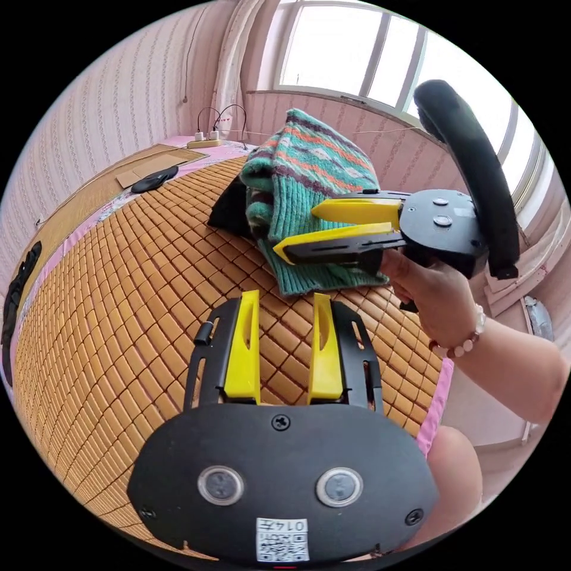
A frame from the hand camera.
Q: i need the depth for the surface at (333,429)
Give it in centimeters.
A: 4.3 cm
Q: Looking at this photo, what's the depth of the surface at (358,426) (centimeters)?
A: 4.3 cm
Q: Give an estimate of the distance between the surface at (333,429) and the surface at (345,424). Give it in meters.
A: 0.005 m
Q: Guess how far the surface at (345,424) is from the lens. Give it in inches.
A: 1.7 in
